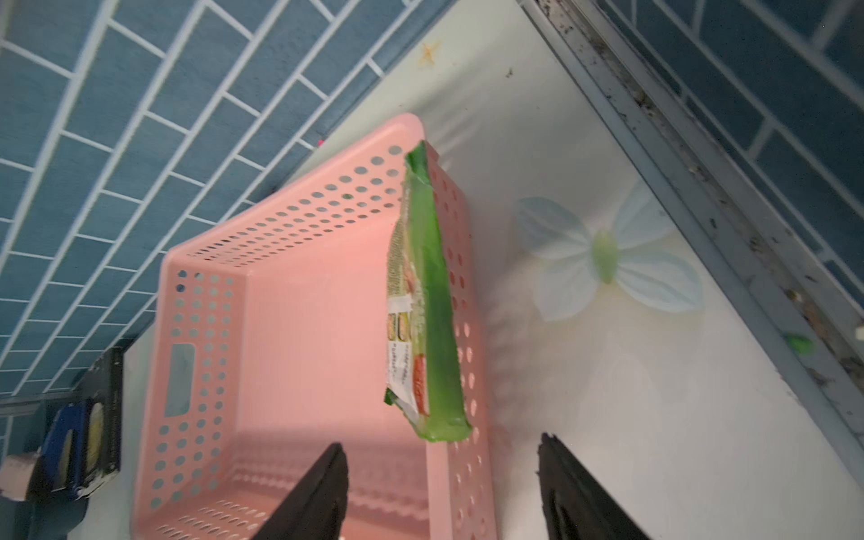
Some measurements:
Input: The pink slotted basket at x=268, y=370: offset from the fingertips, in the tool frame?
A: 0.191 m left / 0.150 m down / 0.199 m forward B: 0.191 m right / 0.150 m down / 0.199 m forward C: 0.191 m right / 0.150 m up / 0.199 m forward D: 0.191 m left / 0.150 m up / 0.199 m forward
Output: A
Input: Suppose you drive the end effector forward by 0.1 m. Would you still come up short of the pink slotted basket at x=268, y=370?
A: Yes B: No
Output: A
